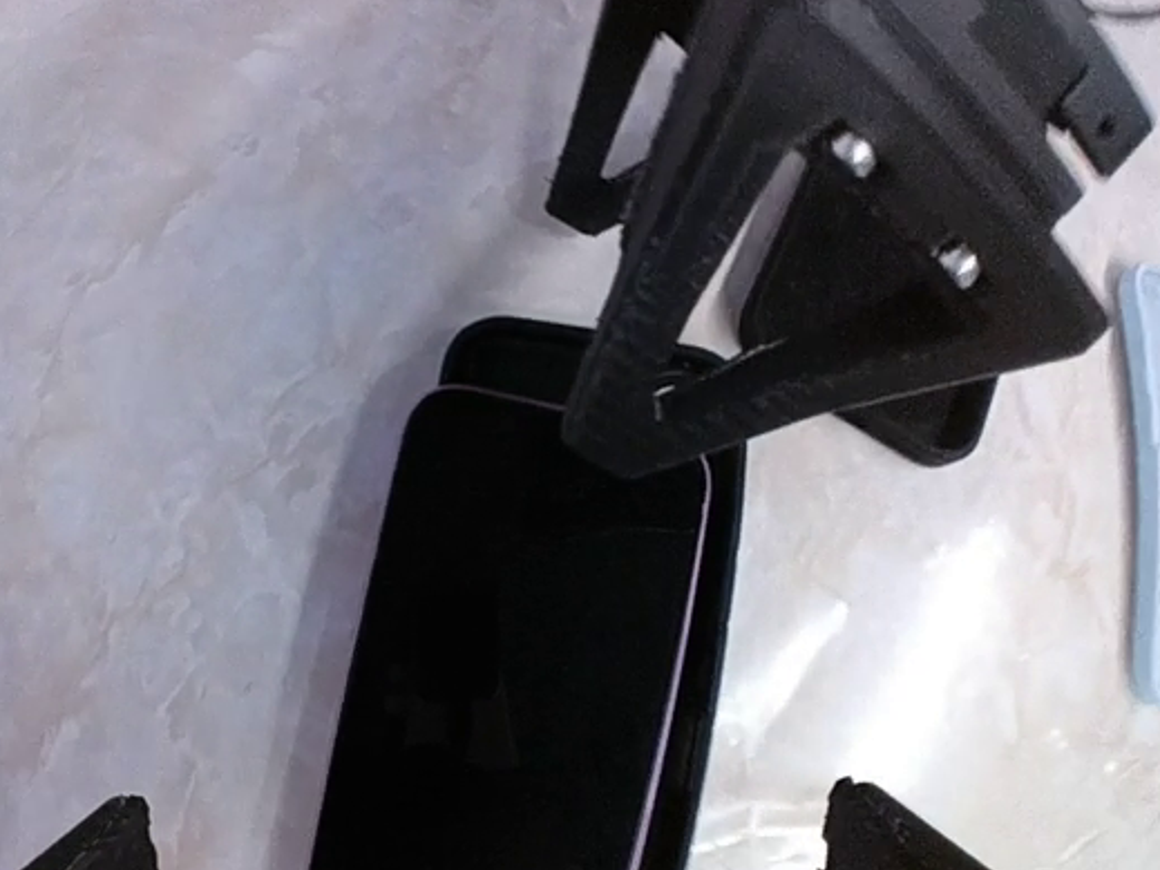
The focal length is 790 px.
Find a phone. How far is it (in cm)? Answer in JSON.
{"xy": [526, 620], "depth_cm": 16.6}
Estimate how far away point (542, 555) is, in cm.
16.9
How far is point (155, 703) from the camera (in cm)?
18.0
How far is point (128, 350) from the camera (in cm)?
20.0
